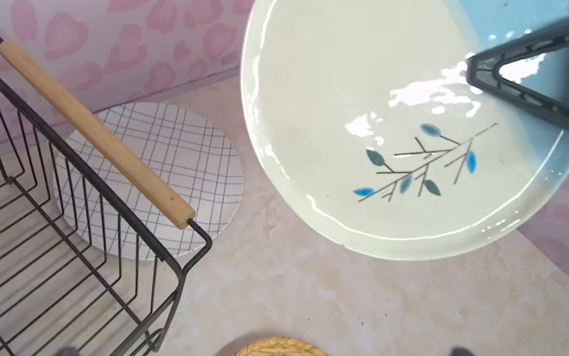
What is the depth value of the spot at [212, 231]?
52.6 centimeters or so.
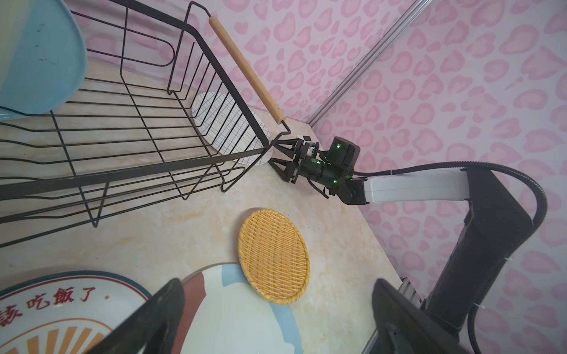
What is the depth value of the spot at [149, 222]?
31.0 centimeters or so.
